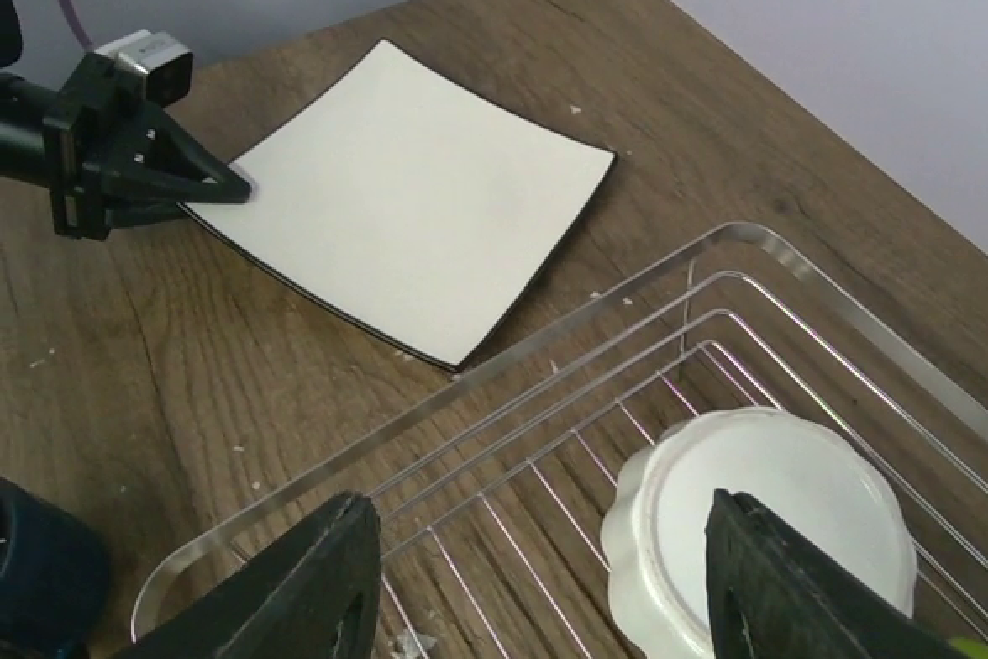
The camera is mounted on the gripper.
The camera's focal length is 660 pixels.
Along the approach direction, how far must the gripper still advance to reach the white square plate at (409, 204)? Give it in centimetres. 35.4
hmm, the white square plate... left of my hand or right? left
